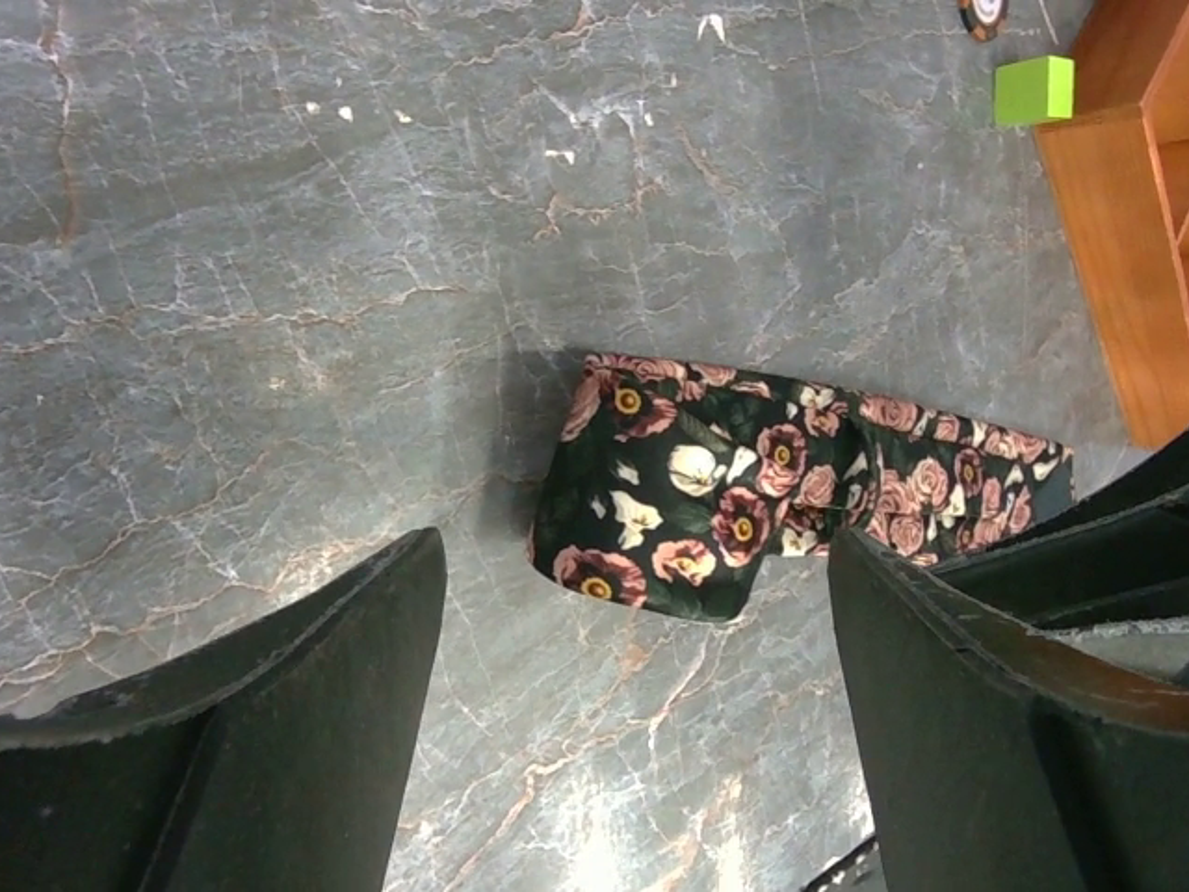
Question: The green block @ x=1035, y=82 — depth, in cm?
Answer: 34

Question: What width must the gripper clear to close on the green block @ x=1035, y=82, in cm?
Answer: 3

